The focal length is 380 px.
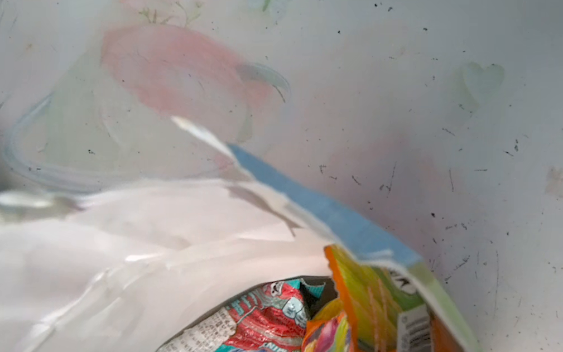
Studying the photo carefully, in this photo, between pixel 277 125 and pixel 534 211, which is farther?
pixel 277 125

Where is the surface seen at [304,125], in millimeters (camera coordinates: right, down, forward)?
(24, -39, 340)

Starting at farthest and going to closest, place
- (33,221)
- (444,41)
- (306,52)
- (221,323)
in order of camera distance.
1. (306,52)
2. (444,41)
3. (221,323)
4. (33,221)

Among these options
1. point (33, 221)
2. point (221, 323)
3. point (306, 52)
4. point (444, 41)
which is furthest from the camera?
point (306, 52)

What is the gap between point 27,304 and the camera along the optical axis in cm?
9.8

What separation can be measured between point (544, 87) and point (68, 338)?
348mm

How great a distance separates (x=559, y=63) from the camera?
0.954 feet

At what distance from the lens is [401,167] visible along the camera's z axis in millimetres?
311

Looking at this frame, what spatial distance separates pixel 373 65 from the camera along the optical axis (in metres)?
0.33

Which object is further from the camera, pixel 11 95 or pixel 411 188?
pixel 11 95

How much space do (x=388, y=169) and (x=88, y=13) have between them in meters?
0.31

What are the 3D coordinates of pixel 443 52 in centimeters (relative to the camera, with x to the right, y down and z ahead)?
(14.0, -9.7, 31.8)

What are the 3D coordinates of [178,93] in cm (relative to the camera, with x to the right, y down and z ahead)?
(-8.8, -6.6, 37.7)

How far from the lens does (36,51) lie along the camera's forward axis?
0.42 metres

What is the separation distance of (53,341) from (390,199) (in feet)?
0.82

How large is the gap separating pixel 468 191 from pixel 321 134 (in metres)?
0.13

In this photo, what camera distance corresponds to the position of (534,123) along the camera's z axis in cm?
28.8

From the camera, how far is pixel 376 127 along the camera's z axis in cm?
32.3

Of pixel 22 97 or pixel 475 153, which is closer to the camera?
pixel 475 153

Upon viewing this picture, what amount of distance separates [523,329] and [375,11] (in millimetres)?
280

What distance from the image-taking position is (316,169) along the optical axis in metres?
0.33

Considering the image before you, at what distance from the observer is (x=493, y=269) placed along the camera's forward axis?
27.7cm

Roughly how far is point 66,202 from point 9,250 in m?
0.02
